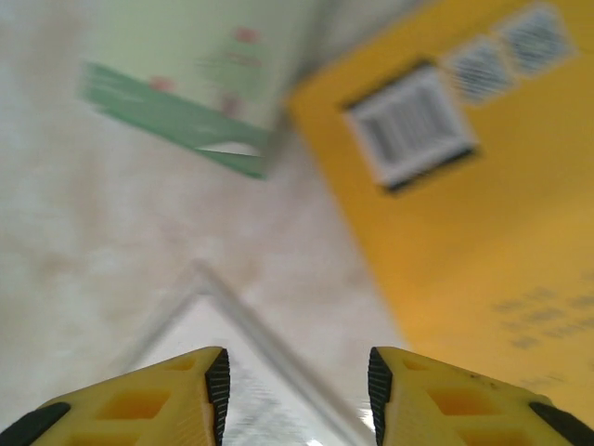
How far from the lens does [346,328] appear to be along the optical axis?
0.16 meters

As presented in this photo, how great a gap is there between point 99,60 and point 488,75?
0.16 m

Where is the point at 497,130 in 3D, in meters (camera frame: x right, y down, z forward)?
(0.068, -0.033, 0.122)

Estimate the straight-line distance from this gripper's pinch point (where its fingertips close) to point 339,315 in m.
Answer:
0.07

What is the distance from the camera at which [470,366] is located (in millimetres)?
137

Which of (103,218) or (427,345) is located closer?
(427,345)

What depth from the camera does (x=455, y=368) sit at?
0.252 feet

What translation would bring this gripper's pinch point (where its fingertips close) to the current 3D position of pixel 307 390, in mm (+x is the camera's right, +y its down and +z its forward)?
(4, 40, 74)

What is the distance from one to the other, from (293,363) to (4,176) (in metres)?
0.19

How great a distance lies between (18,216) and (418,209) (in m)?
0.21

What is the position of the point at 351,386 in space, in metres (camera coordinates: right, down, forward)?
(0.025, 0.072, 0.165)

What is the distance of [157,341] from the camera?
191 millimetres

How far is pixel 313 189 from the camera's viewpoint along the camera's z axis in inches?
6.21

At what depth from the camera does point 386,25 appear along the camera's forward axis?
5.57 inches

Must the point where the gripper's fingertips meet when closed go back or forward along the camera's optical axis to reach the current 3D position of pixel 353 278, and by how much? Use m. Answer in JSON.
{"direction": "forward", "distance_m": 0.065}

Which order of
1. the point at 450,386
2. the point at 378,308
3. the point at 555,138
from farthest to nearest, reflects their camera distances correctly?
the point at 378,308 → the point at 555,138 → the point at 450,386

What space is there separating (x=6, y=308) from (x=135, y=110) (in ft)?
0.51

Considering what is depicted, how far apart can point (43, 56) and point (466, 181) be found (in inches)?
8.31

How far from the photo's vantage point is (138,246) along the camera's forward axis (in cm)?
18.6

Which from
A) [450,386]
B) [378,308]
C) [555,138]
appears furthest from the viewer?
[378,308]

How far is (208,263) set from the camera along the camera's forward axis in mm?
176

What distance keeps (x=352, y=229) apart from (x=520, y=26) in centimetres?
8.7

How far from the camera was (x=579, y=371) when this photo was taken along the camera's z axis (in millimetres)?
127

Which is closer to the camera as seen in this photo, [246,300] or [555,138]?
[555,138]

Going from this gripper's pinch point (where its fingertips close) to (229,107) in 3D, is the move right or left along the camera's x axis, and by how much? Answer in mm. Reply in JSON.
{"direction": "left", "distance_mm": 28}

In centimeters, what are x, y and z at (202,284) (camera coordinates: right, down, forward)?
(-4.6, 2.8, 17.9)

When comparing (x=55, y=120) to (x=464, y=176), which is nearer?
(x=464, y=176)
